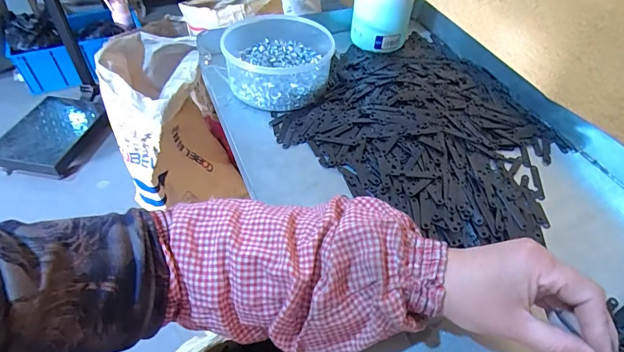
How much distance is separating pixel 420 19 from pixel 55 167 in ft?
4.56

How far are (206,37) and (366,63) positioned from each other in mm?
241

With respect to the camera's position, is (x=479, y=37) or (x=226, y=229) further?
(x=479, y=37)

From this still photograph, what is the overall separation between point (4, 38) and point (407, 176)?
78.60 inches

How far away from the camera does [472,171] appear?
451mm

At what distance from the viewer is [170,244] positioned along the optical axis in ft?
1.00

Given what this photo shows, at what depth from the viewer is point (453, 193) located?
1.363 feet

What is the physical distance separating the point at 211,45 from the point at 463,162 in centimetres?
39.4

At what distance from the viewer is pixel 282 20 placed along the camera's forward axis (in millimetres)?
577

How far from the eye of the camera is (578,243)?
40.7 centimetres

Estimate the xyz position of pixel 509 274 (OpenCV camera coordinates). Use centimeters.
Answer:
(13.3, 6.6, 26.4)

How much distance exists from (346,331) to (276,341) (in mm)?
55

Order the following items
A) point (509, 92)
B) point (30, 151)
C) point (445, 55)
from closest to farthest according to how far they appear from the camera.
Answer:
point (509, 92) < point (445, 55) < point (30, 151)

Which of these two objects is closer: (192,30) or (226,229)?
(226,229)

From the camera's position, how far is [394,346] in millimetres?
323

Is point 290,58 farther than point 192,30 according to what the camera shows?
No

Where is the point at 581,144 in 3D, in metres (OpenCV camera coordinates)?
(0.339, -0.040, 0.493)

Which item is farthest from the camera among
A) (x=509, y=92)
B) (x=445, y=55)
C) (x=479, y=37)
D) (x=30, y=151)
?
(x=479, y=37)

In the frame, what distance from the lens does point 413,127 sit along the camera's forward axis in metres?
0.48

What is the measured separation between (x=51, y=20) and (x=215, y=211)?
5.941ft

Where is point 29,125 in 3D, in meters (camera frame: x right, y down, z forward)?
(-1.137, -0.204, 1.609)

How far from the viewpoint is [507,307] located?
0.871 ft

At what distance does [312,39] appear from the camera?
1.992 feet
